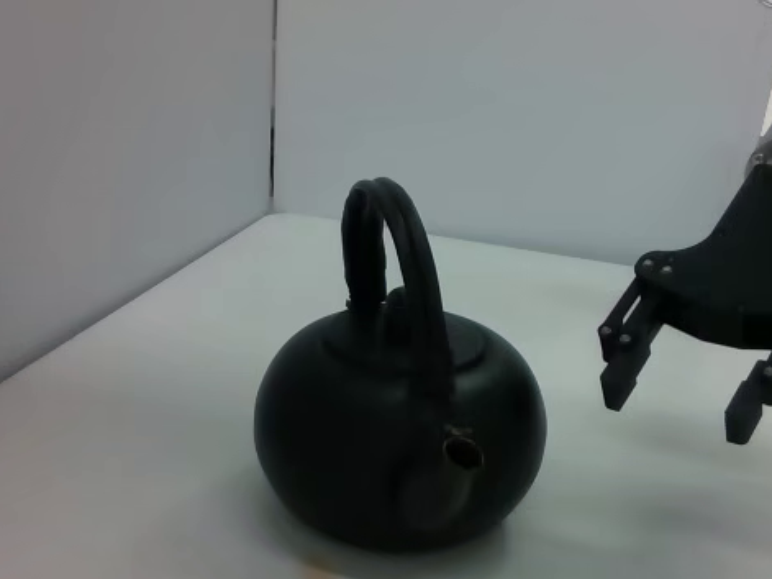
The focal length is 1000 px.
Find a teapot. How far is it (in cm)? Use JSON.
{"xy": [402, 414], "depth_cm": 39.1}
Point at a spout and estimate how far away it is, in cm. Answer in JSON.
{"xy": [435, 491], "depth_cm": 38.6}
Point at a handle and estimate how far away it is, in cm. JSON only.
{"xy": [376, 204], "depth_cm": 41.0}
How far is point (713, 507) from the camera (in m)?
0.500
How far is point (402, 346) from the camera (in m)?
0.409
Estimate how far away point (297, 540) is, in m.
0.450
